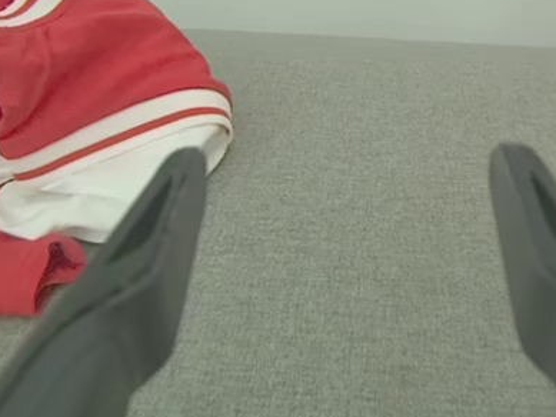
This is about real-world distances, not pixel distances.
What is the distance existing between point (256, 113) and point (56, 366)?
0.308 meters

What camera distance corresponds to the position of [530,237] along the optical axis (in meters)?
0.085

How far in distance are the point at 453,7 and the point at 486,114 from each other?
29.2 cm

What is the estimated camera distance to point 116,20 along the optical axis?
0.311 metres

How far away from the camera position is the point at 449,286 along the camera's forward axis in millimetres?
263

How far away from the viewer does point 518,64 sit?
1.381ft

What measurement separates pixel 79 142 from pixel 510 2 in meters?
0.454

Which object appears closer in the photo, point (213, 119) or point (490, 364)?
point (490, 364)

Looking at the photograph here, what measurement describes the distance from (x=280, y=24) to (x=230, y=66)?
0.770ft

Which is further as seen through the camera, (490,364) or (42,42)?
(42,42)

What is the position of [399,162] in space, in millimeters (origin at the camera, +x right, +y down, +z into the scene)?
(58, -23, 327)

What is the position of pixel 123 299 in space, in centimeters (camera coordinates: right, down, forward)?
(-1.8, 1.0, 8.2)

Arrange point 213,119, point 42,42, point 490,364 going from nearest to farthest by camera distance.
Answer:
point 490,364, point 42,42, point 213,119

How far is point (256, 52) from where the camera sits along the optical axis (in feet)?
1.469

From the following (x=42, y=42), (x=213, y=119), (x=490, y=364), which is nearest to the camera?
(x=490, y=364)

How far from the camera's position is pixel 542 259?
0.081 metres

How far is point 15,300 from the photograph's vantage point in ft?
0.860

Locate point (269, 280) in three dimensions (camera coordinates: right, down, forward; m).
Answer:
(-0.003, 0.027, 0.272)

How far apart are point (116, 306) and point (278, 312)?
0.181 metres

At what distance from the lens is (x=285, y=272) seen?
0.903 ft

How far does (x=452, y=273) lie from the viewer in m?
0.267

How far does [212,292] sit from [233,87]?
0.547 feet
